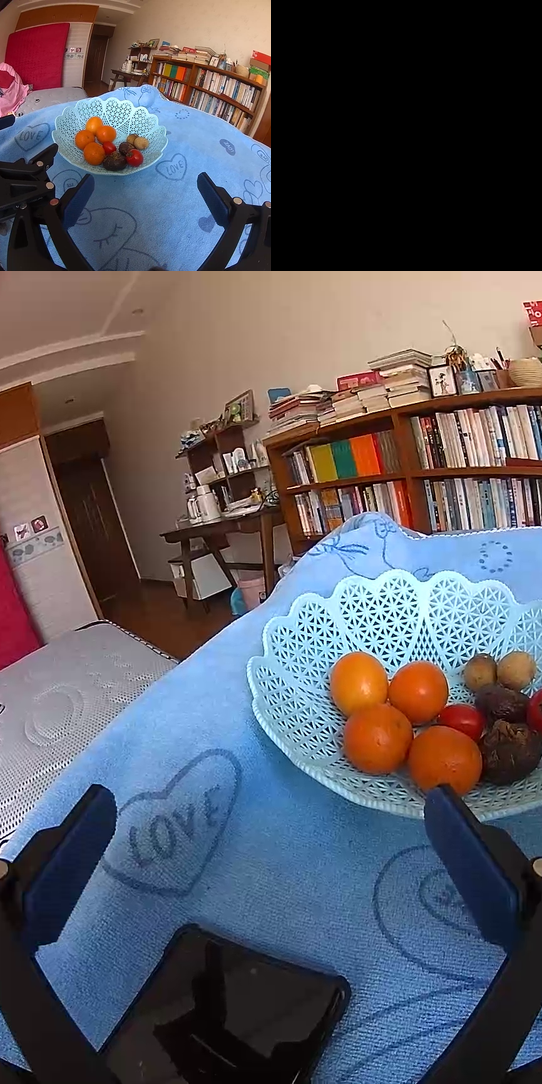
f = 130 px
How far from the spot at pixel <204, 194> is the pale green lattice basket at <126, 112>?
(A) 26.7 centimeters
(B) 13.2 centimeters
Answer: A
From where the camera stands, is the pale green lattice basket at <126, 112> or the bookshelf at <209, 87> closer?
(A) the pale green lattice basket
(B) the bookshelf
Answer: A
Report the depth value at the desk at <128, 75>.
(A) 106.7 centimeters
(B) 205.3 centimeters
(C) 55.5 centimeters
Answer: B
From the camera, how far is the blue towel-covered table at <168, 208>?
(A) 16.5 centimeters
(B) 29.8 centimeters
Answer: A
